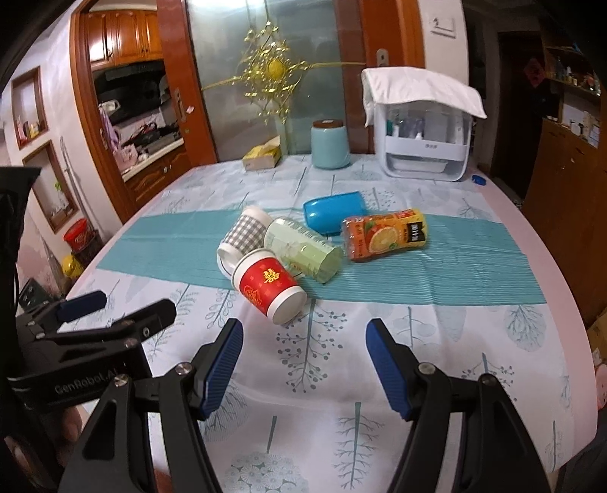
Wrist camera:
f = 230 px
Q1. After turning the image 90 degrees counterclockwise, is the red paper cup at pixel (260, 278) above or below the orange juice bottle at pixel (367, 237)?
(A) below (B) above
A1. (A)

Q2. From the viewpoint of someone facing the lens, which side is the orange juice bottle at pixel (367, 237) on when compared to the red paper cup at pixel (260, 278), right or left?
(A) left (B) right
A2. (A)

